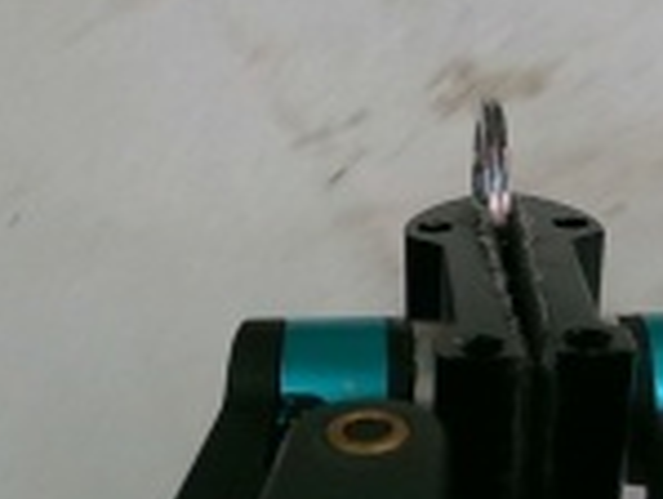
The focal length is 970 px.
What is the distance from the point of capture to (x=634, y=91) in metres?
0.171

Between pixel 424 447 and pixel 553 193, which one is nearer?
pixel 424 447

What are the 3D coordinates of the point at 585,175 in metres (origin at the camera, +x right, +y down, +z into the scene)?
(0.044, -0.012, 0.164)

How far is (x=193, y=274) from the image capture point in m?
0.170

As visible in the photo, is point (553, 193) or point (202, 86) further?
point (202, 86)

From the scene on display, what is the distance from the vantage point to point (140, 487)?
0.150 metres

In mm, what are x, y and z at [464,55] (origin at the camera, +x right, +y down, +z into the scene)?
(25, -36, 183)

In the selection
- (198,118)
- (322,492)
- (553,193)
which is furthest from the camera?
(198,118)

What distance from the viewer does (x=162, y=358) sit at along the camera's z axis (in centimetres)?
16.2

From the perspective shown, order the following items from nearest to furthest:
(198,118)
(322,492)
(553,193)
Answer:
(322,492)
(553,193)
(198,118)

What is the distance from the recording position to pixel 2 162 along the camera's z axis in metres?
0.192

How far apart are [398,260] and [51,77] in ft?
0.280

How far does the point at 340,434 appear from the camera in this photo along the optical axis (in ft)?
0.250

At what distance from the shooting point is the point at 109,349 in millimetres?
165

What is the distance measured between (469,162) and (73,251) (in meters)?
0.072

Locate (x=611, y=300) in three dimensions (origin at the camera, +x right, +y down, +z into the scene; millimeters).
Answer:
(45, 8, 151)

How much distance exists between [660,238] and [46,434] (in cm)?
10.5

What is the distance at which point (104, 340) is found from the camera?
16.6 centimetres

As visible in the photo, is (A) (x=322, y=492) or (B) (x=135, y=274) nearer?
(A) (x=322, y=492)

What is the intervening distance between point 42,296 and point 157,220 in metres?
0.024

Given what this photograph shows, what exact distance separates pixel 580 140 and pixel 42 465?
10.5cm

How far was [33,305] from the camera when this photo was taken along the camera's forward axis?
173 mm
